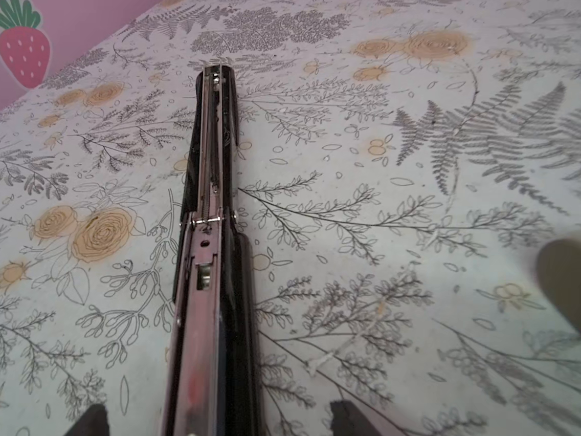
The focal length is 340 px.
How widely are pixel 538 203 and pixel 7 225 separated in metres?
0.290

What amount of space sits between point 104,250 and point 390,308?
0.473 ft

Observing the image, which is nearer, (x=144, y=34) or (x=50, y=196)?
(x=50, y=196)

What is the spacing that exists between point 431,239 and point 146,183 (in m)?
0.161

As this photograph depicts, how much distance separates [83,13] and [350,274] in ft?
1.661

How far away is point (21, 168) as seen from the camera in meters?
0.235

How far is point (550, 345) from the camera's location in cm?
13.3

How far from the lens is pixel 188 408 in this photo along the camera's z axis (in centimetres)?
9.3

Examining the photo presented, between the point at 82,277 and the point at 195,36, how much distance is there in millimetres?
296

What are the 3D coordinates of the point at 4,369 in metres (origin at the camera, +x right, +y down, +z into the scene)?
(-0.128, 0.064, 0.131)

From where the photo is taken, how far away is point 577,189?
17.8cm

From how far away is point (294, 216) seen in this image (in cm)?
17.9

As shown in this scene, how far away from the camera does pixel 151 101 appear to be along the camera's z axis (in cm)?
28.0

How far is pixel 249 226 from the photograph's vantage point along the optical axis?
177mm

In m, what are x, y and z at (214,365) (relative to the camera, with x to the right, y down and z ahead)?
(-0.024, 0.043, 0.103)

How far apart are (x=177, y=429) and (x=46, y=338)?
0.098 metres

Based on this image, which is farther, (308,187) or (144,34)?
(144,34)

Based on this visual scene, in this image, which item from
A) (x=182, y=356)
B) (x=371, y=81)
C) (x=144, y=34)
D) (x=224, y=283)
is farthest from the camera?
(x=144, y=34)

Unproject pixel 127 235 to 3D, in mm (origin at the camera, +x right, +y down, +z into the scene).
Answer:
(-92, 9, 179)

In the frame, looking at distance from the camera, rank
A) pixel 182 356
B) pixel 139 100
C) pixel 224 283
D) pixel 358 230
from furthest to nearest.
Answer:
pixel 139 100, pixel 358 230, pixel 224 283, pixel 182 356

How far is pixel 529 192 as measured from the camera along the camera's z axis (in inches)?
7.05

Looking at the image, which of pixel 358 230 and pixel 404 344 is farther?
pixel 358 230

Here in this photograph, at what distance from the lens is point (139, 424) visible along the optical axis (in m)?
0.117
